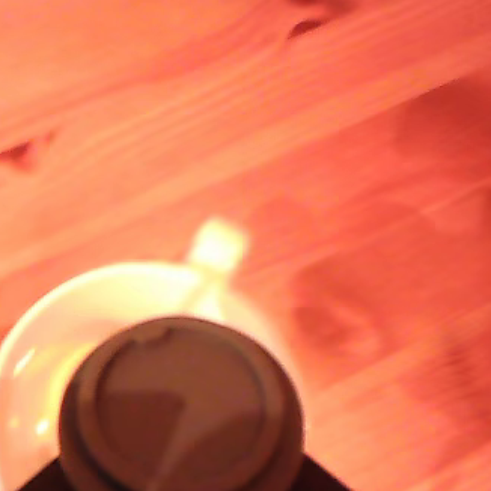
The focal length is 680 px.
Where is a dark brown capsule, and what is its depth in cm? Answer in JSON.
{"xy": [179, 431], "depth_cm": 9.3}
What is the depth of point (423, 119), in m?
0.30
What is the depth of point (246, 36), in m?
0.30
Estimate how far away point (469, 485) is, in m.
0.26
